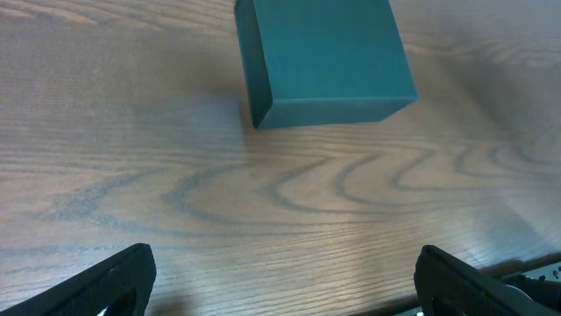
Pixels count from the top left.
Which is closer to where the photo was taken from, point column 507, row 51 or point column 150, row 75? Tell me briefly. Closer: point column 150, row 75
what depth is point column 138, row 227 at
No need to be exact. Tell me briefly. About 30cm.
120cm: is point column 497, row 81 farther than that from the camera? True or false? False.
Please verify whether the lens is less than 40cm from point column 40, row 180. True or false? True.
Determine the distance from point column 507, row 51 to point column 40, row 180. No need to be exact. Tell me briefly. Somewhere around 84cm.
From where this photo was taken, how far away is point column 396, row 148? No need to be exact. Tell me briefly. Looks like 44cm.
